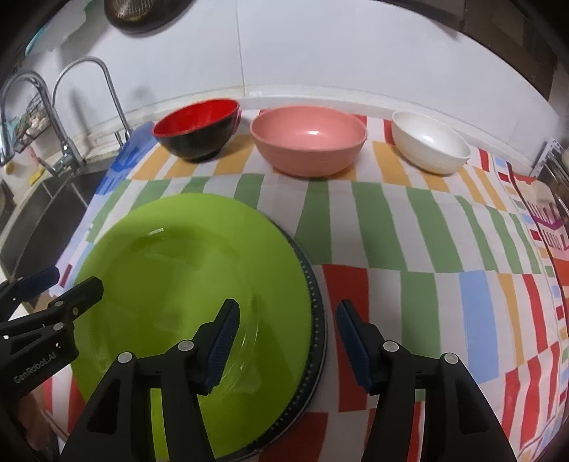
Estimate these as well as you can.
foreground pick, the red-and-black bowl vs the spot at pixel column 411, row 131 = the red-and-black bowl
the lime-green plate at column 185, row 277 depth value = 145 mm
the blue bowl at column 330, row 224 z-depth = blue bowl not found
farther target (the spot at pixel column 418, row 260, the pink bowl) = the pink bowl
